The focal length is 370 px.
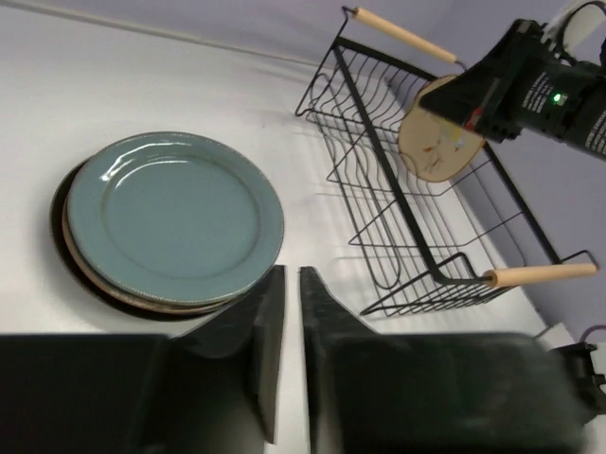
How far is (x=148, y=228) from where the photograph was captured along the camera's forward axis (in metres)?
0.39

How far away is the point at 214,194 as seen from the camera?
44.7 cm

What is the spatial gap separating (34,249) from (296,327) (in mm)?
285

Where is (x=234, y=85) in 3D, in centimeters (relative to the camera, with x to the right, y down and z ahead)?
(-12.4, -25.4, 63.8)

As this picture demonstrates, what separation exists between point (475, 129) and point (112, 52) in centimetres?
51.2

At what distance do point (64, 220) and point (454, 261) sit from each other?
2.008 ft

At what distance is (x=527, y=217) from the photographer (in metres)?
0.64

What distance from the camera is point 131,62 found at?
0.55 metres

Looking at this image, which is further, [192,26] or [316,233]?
[192,26]

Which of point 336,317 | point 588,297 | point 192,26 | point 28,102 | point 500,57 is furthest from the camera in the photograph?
point 588,297

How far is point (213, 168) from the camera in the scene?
46.2cm

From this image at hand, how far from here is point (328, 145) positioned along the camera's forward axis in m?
0.68

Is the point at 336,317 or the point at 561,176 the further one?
the point at 561,176

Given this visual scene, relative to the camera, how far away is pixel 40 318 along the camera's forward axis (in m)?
0.32

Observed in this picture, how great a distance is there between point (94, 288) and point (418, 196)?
1.983 feet

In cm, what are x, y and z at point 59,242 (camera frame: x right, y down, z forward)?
(-22.7, 0.9, 33.8)

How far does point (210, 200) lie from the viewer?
17.33 inches

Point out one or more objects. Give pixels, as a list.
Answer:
- rack (407, 236)
